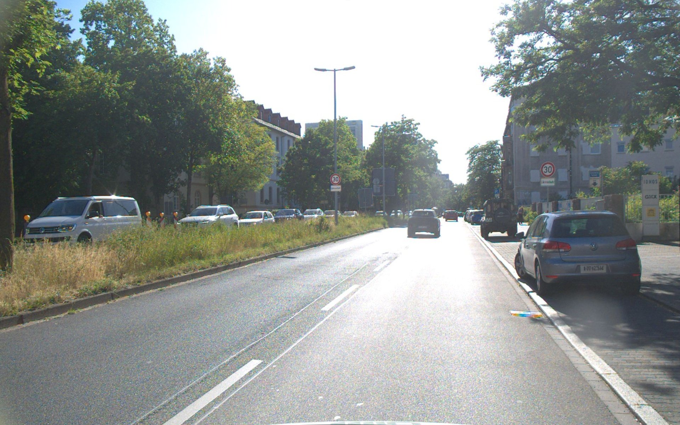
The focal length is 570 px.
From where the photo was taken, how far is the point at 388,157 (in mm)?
64770

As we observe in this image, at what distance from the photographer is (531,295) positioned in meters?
10.8

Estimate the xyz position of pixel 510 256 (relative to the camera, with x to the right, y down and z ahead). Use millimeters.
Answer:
(5448, 1494, 18928)

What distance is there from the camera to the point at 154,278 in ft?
36.5

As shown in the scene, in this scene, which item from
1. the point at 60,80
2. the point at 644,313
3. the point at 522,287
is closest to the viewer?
the point at 644,313

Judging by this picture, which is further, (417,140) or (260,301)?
(417,140)

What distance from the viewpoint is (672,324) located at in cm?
763

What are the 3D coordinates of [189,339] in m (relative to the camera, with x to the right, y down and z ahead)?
(-1.82, 1.45, 6.66)

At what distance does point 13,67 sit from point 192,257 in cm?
613

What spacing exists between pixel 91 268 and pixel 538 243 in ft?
26.8

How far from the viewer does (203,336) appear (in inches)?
271

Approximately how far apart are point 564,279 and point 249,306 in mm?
5511

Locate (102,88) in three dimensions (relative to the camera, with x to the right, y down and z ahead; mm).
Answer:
(-15290, -7200, 35941)

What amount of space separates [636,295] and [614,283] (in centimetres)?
53

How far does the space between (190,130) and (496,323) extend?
127ft

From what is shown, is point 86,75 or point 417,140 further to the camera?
point 417,140

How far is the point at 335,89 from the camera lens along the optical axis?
1269 inches

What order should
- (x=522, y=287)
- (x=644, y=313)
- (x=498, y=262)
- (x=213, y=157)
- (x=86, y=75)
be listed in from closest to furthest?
1. (x=644, y=313)
2. (x=522, y=287)
3. (x=498, y=262)
4. (x=86, y=75)
5. (x=213, y=157)

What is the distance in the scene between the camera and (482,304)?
31.7 feet

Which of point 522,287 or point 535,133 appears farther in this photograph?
point 535,133

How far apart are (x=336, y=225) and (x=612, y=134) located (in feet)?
55.4

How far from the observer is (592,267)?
9.87 metres

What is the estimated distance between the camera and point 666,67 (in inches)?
618
